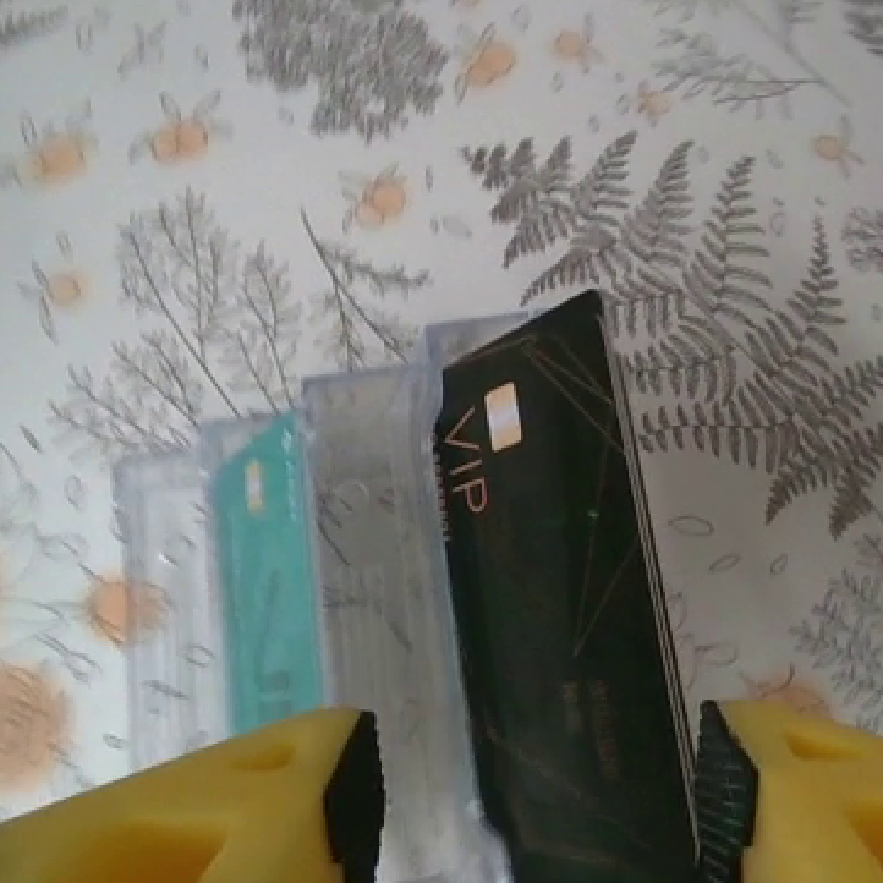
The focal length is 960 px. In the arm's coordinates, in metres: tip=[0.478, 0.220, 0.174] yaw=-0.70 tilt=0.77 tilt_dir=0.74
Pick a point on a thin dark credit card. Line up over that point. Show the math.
Thin dark credit card: pixel (556, 583)
Going straight down, the gripper lands at: (481, 730)
Gap right in the picture ≈ 0.012 m
Gap up in the picture ≈ 0.023 m
Picture right, in the arm's axes = (cos(yaw), sin(yaw)) = (cos(-0.70), sin(-0.70)) = (0.765, -0.644)
Picture up, in the arm's axes = (-sin(yaw), cos(yaw)) = (0.644, 0.765)
Move = gap right · picture right + gap up · picture up = 0.012 · (0.765, -0.644) + 0.023 · (0.644, 0.765) = (0.024, 0.010) m
Goal = tip + move = (0.478, 0.220) + (0.024, 0.010) = (0.502, 0.230) m
Length of the move = √(0.024² + 0.010²) = 0.026 m
Lined up before moving (within 0.02 m)? 0.026 ≥ 0.02, so no
